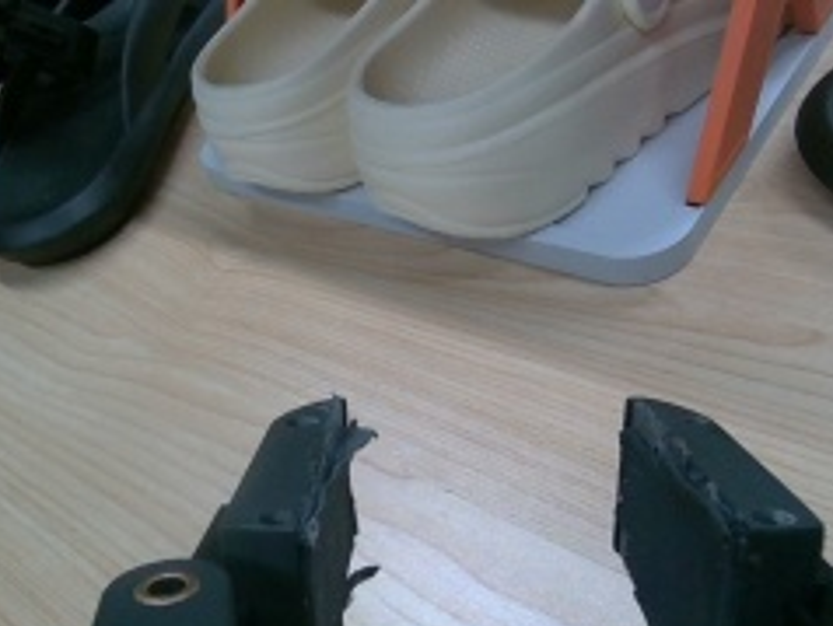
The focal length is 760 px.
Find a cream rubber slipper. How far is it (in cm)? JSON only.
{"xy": [512, 92], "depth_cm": 23.3}
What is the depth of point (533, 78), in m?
0.233
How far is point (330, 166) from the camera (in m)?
0.298
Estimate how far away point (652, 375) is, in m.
0.231
